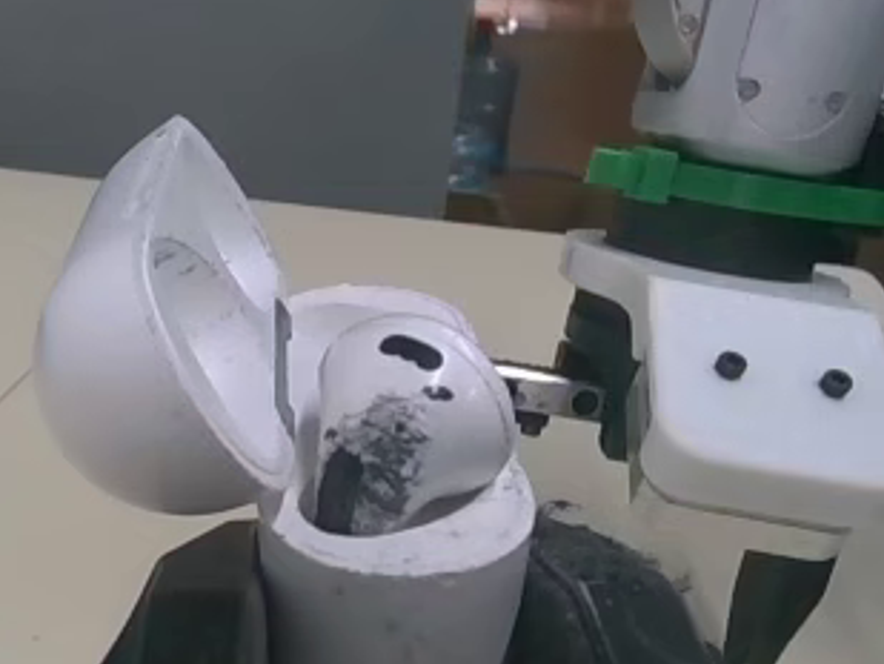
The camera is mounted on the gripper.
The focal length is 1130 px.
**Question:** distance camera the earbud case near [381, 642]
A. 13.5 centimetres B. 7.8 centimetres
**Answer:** B

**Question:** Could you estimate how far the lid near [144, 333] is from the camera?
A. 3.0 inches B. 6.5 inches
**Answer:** A

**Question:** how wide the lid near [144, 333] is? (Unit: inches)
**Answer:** 0.7 inches

